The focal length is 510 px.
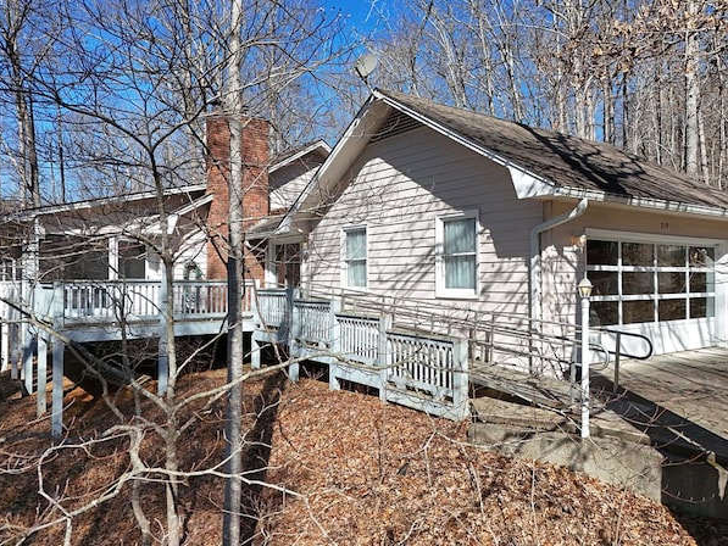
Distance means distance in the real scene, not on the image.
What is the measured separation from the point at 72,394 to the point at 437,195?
9085mm

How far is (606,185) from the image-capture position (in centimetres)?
780

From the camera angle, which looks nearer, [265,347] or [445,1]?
[265,347]

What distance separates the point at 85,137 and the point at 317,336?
5.75 m

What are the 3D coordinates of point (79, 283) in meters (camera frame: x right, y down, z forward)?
(-4.90, 0.18, 8.86)

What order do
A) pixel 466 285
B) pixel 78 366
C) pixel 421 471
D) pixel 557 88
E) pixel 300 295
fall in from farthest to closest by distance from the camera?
pixel 557 88 > pixel 78 366 > pixel 300 295 > pixel 466 285 > pixel 421 471

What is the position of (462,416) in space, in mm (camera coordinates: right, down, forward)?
(1249, 1810, 6461)

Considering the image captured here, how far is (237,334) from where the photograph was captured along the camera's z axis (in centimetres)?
538

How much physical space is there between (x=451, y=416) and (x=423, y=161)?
522cm

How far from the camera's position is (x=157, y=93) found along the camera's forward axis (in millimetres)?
4327

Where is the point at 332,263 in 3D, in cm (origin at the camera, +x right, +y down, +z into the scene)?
(-77, -22, 1239)

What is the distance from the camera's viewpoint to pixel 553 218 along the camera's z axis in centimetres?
752

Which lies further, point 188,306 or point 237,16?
point 188,306

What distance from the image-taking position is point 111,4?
13.3 ft

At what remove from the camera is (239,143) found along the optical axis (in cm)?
512

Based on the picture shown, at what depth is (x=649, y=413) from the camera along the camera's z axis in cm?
584

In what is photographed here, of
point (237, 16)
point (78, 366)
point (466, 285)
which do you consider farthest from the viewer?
point (78, 366)

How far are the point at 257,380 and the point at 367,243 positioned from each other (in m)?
3.72

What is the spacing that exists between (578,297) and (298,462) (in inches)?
198

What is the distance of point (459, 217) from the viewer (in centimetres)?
915

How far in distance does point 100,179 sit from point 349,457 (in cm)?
444

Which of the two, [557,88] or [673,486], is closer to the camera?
[673,486]

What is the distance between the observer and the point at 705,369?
27.3 feet
